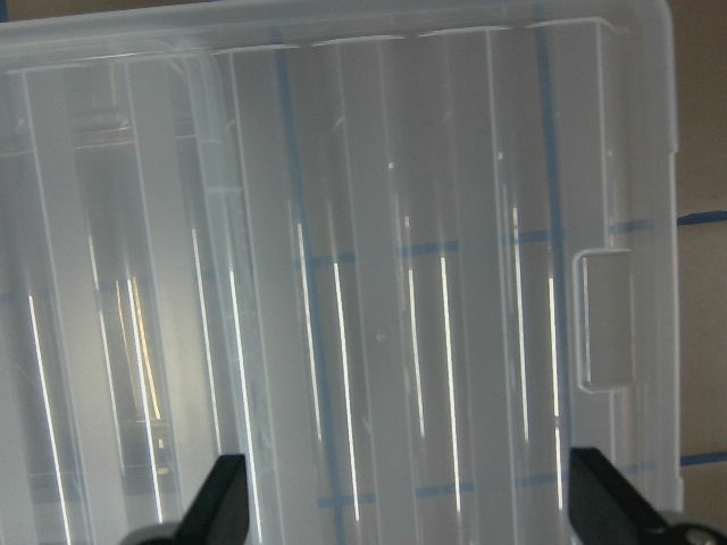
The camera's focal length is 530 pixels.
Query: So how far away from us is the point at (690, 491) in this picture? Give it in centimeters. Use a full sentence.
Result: The point at (690, 491) has a depth from the camera of 53.0 centimeters.
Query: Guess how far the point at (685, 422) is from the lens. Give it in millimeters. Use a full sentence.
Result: In camera coordinates, the point at (685, 422) has a depth of 521 millimeters.
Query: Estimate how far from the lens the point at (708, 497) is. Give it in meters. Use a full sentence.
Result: From the lens, the point at (708, 497) is about 0.531 meters away.
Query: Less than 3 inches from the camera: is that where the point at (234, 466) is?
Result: no
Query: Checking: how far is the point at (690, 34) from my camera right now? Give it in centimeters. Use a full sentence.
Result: The point at (690, 34) is at a depth of 47.9 centimeters.
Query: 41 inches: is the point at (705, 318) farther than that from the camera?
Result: no
